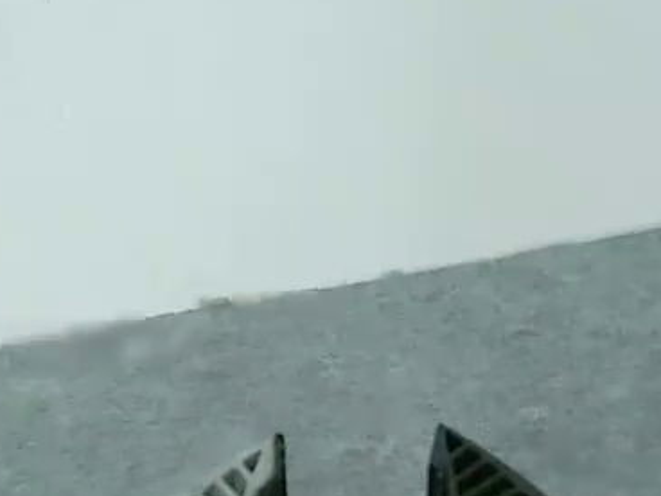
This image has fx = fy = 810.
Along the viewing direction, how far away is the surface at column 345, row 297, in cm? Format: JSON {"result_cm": 48.7}
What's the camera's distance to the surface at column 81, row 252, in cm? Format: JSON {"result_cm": 49.3}
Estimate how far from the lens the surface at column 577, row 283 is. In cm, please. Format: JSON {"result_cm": 48.5}
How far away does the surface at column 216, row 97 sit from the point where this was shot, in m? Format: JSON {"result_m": 0.459}
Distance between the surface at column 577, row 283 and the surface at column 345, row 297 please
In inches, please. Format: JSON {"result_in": 5.5}
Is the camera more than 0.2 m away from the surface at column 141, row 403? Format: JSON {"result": true}
